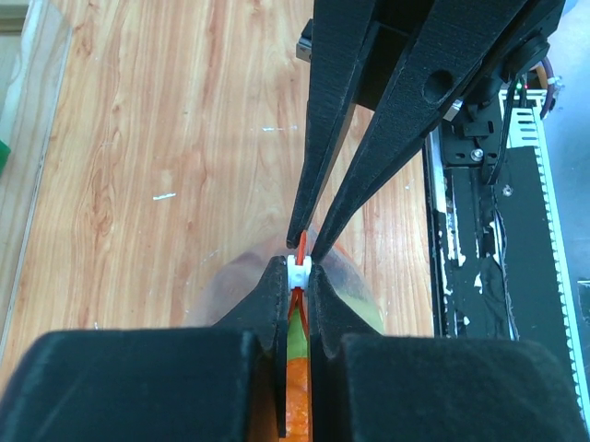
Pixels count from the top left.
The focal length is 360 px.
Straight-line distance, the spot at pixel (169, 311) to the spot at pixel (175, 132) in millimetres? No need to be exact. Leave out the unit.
209

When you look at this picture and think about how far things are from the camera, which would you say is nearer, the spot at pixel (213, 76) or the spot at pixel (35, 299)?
spot at pixel (35, 299)

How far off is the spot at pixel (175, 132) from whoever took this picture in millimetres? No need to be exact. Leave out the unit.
429

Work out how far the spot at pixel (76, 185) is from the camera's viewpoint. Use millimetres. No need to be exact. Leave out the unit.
416

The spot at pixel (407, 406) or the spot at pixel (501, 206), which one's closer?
spot at pixel (407, 406)

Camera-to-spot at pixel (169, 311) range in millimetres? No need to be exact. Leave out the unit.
377

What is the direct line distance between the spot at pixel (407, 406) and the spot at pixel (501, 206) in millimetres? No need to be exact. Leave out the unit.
415

